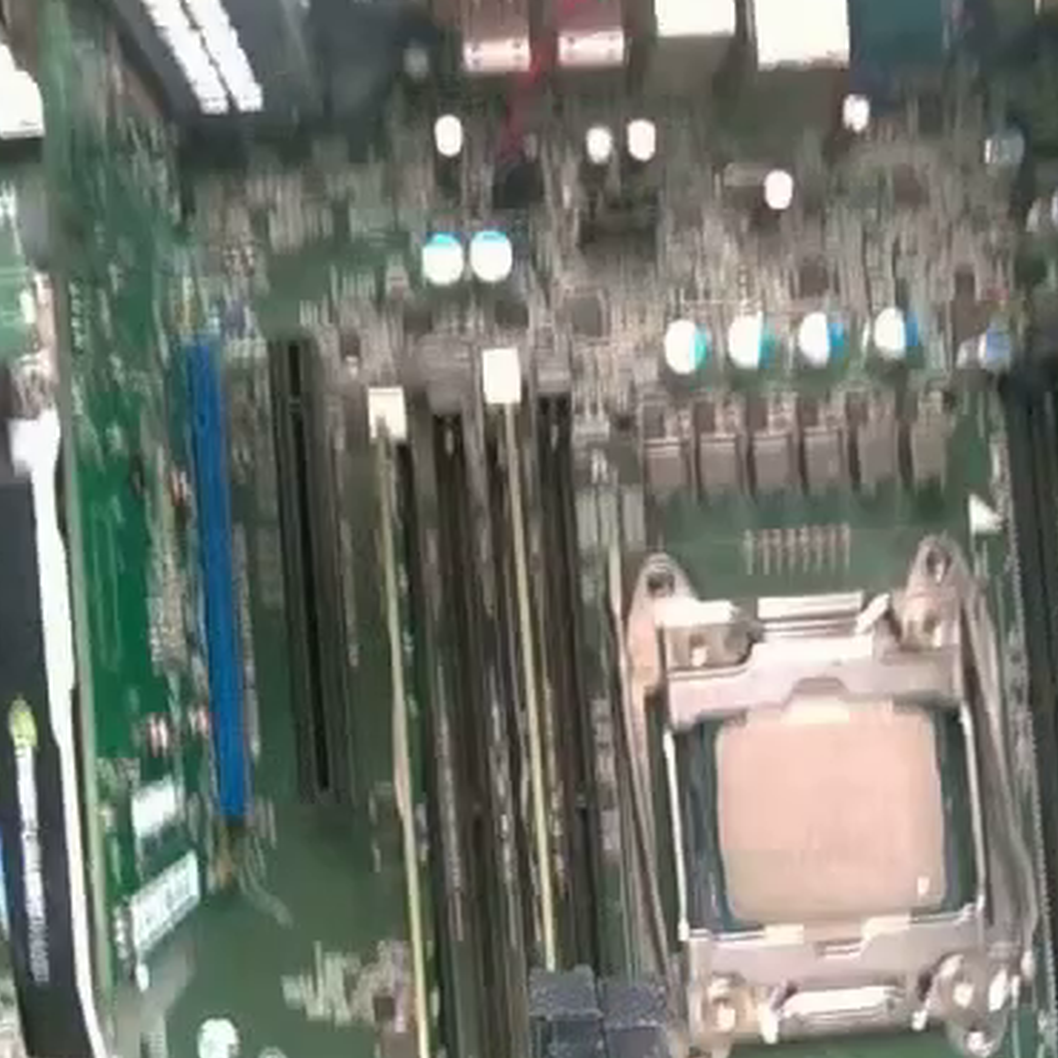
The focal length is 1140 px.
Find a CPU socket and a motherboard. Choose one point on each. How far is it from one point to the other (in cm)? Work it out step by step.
CPU socket: pixel (824, 733), depth ≈ 21.1 cm
Motherboard: pixel (253, 601), depth ≈ 21.7 cm
Difference in the image plane ≈ 11.1 cm
Depth difference = 21.7 - 21.1 = 0.6 cm
Total distance = sqrt(difference in the image plane^2 + depth difference^2) = sqrt(11.1^2 + 0.6^2) = 11.1 cm
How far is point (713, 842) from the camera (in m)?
0.21
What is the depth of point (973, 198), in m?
0.22
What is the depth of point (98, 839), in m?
0.16
